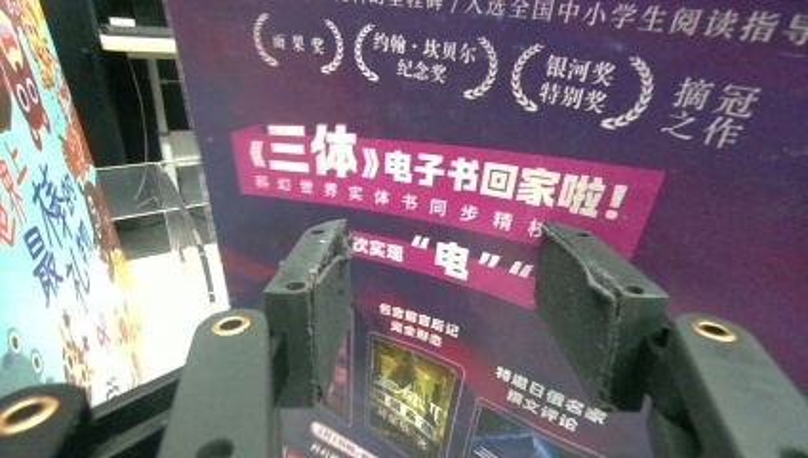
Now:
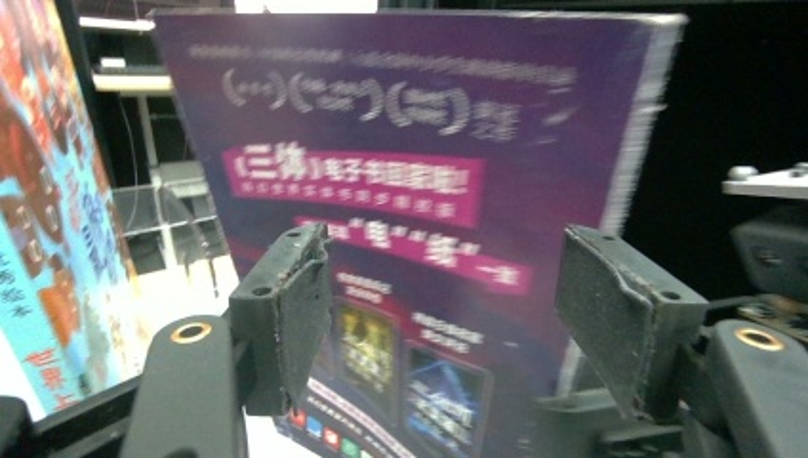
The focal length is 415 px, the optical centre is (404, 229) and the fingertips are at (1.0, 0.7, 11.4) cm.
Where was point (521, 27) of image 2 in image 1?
out of view
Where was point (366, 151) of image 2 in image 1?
[457, 145]
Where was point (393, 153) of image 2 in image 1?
[501, 151]
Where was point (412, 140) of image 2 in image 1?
[538, 133]
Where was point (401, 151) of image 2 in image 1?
[514, 149]
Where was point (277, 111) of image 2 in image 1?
[326, 79]
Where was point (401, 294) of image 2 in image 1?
[476, 341]
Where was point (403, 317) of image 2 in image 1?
[474, 369]
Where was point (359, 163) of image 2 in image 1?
[441, 160]
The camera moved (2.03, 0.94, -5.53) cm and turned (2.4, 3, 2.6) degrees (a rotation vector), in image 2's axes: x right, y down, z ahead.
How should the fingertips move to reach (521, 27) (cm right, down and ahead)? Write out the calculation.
In image 1: out of view, so can't triangulate
Depth by eye ≈ 11.4 cm
Right of the camera = (x - centre x) * depth / focal length = (521 - 404) * 11.4 / 415 = 3.2 cm
Down from the camera = (y - centre y) * depth / focal length = (27 - 229) * 11.4 / 415 = -5.5 cm
From the fingertips = (right, down, depth) - fingertips = (3.2, -5.5, 11.4) - (1.0, 0.7, 11.4) = (2.2, -6.2, 0.0) cm
Is that point where the fingertips would close? no
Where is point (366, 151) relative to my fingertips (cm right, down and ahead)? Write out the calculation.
In image 1: (457, 145)
Lens distortion: small
With the camera's turn undone = (457, 145) rotated by (-2.4, -3, -2.6) degrees = (431, 162)
Shift in x = 431 - 366 = 65 px
Pixels from centre = 431 - 404 = 27 px
Depth = (focal length * move right - pixels from centre * move ahead) / shift = (415 * 2.03 - 27 * (-5.53)) / 65 = (842.45 - (-149.31)) / 65 = 991.76 / 65 = 15.3 cm
Right of the camera = (x - centre x) * depth / focal length = (366 - 404) * 15.3 / 415 = -1.4 cm
Down from the camera = (y - centre y) * depth / focal length = (151 - 229) * 15.3 / 415 = -2.9 cm
From the fingertips = (right, down, depth) - fingertips = (-1.4, -2.9, 15.3) - (1.0, 0.7, 11.4) = (-2.4, -3.6, 3.9) cm
Is that point where the fingertips would close? no
